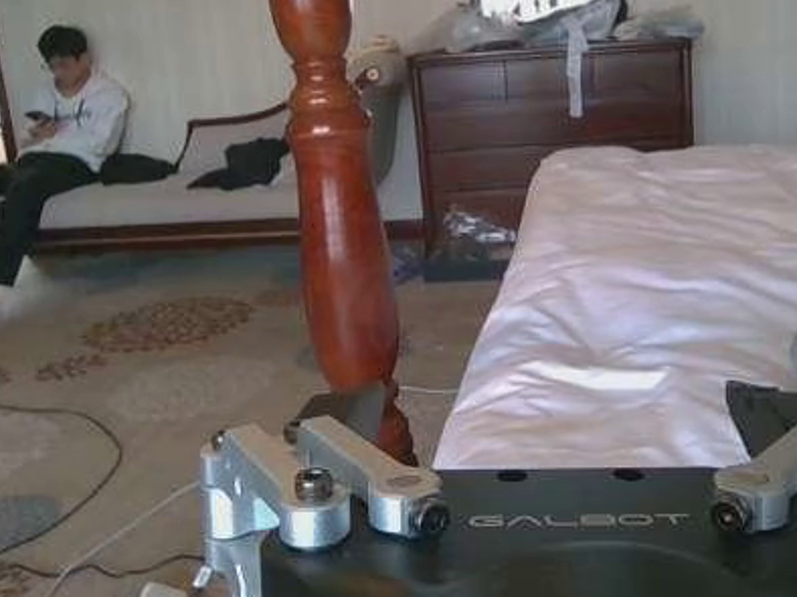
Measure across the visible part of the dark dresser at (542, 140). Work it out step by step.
Physical size ≈ 115.1 cm
Edges: (419, 152), (691, 127)
Size in the image = √((691 − 419)² + (152 − 127)²) = 273 px
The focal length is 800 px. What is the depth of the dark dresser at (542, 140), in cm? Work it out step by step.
Distance = focal length × physical size / size in the image = 800 × 115.1 / 273 = 337.3 cm
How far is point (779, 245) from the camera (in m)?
0.979
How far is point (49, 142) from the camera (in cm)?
369.1
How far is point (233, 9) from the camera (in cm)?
385.8
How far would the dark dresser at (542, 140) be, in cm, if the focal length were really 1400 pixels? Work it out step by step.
Distance = focal length × physical size / size in the image = 1400 × 115.1 / 273 = 590.3 cm
